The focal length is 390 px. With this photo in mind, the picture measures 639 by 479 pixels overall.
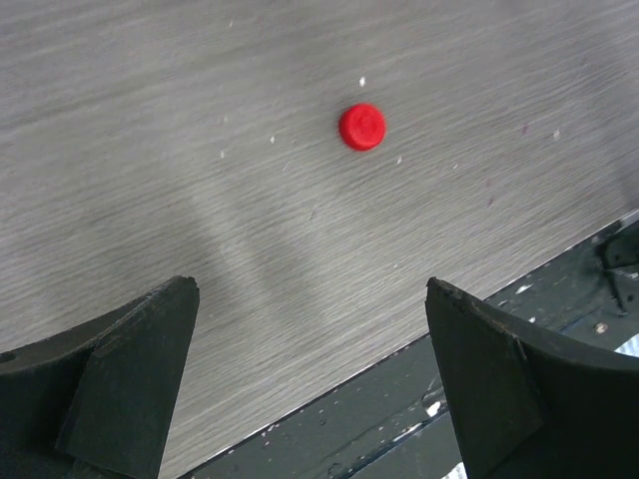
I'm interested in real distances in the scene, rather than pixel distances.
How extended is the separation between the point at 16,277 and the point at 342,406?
213mm

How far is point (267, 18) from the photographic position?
25.8cm

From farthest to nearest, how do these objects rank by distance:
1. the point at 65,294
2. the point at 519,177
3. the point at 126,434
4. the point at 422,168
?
1. the point at 519,177
2. the point at 422,168
3. the point at 65,294
4. the point at 126,434

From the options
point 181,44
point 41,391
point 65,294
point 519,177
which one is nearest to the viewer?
point 41,391

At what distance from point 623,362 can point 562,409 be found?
13mm

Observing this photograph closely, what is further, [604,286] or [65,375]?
[604,286]

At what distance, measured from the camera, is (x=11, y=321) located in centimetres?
21.1

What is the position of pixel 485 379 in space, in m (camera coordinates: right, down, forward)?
(0.041, 0.034, 0.097)

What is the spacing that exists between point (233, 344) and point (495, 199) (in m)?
0.231

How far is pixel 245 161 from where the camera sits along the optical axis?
252 millimetres

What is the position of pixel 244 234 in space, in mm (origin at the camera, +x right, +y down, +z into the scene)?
(-49, -5, 252)

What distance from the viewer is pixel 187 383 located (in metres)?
0.239

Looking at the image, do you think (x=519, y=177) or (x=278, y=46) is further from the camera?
(x=519, y=177)

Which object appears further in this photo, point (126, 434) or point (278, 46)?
point (278, 46)

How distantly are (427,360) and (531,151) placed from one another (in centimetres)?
19.5

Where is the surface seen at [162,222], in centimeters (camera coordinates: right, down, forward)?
(-9.6, -1.2, 23.6)

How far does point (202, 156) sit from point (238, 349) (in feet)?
0.407

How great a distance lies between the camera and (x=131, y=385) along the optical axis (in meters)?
0.100

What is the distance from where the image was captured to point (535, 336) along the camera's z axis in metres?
0.087

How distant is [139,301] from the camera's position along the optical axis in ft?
0.391

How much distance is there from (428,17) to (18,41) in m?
0.270

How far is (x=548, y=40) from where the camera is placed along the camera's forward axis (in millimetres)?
335

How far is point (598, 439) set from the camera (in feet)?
0.198
